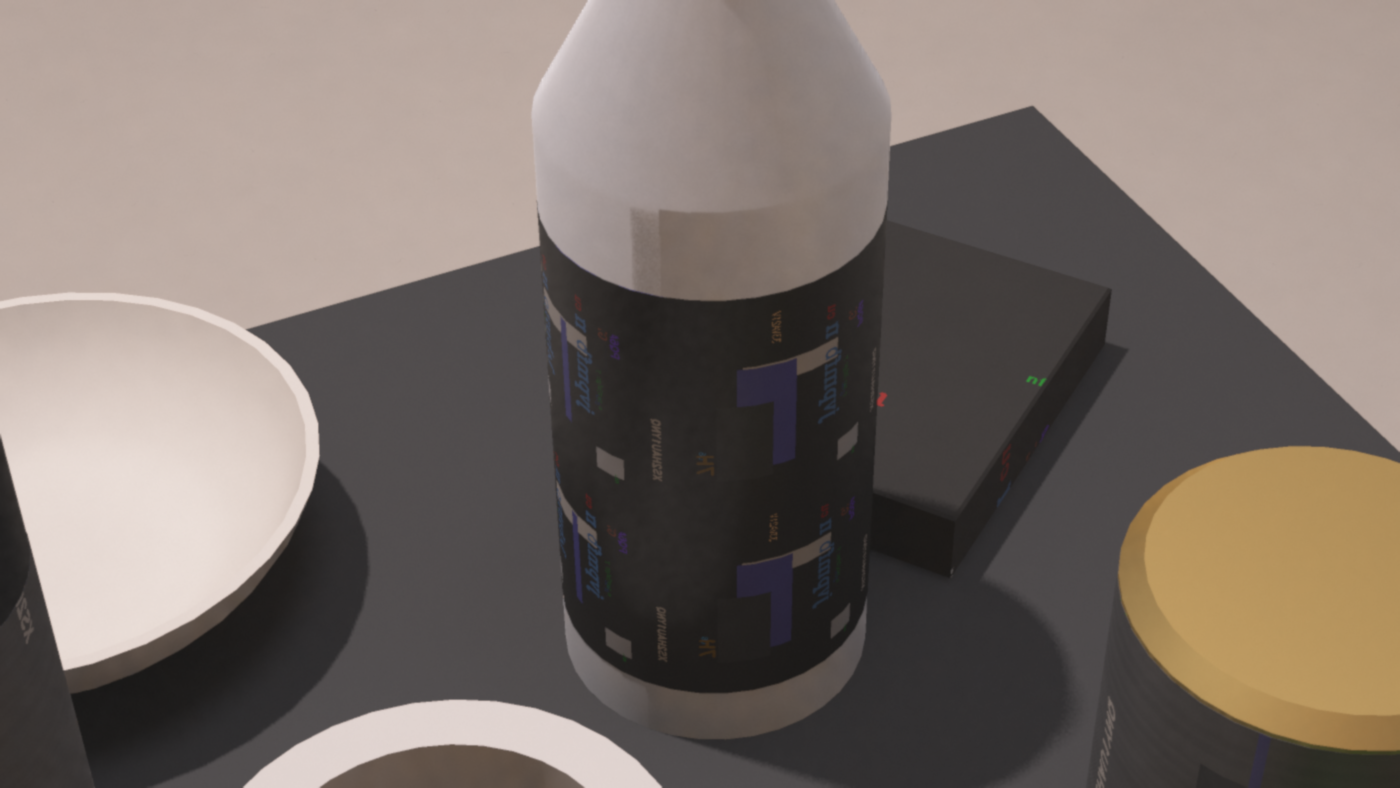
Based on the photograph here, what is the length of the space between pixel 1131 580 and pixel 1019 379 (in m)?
0.182

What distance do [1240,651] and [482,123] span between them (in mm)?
1555

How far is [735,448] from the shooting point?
0.473 metres

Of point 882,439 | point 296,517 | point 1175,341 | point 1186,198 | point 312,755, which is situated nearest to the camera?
point 312,755

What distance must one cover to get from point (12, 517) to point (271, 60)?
1.631 meters

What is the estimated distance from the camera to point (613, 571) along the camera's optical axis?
505 mm

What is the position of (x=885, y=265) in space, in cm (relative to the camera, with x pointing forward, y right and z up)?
(62.7, 4.9, 3.4)

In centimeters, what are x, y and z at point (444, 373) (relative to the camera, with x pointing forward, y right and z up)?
(62.6, -6.7, 0.5)

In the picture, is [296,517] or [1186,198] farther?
[1186,198]

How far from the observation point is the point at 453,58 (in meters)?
1.982

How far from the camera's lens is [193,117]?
6.291 ft

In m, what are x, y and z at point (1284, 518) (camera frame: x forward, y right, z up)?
(0.421, 0.104, -0.022)

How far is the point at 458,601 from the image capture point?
56.2cm

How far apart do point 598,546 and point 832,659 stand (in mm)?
63

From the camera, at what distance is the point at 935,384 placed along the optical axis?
1.935 feet

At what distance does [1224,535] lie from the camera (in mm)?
418

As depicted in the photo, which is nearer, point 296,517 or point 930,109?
point 296,517

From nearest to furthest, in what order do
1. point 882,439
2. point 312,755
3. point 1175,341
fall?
point 312,755 < point 882,439 < point 1175,341

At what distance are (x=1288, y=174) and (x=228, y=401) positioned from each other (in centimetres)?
139.0

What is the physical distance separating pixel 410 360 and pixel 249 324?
111.0 cm

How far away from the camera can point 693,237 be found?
439 millimetres

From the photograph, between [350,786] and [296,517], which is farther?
[296,517]

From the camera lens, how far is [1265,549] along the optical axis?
1.362ft
